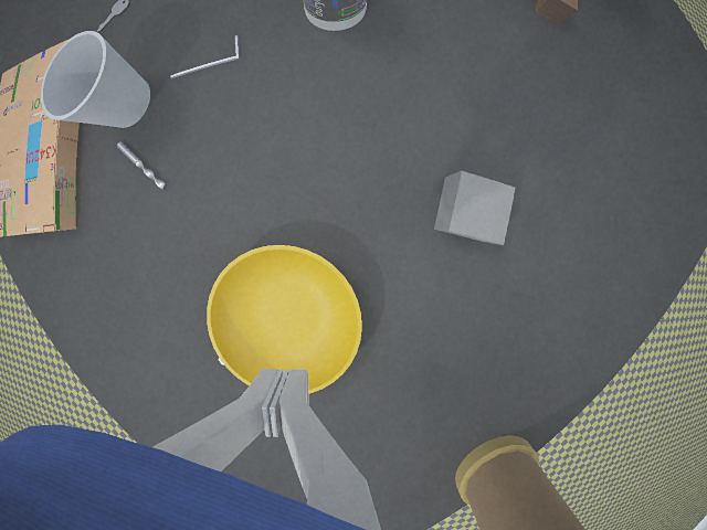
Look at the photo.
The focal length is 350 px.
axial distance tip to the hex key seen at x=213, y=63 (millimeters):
144
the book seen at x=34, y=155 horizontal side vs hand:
left
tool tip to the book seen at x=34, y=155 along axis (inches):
4.7
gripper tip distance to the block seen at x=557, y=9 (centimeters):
36.9
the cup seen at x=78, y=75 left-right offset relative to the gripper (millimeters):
left by 202
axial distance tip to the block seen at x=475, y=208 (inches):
4.2
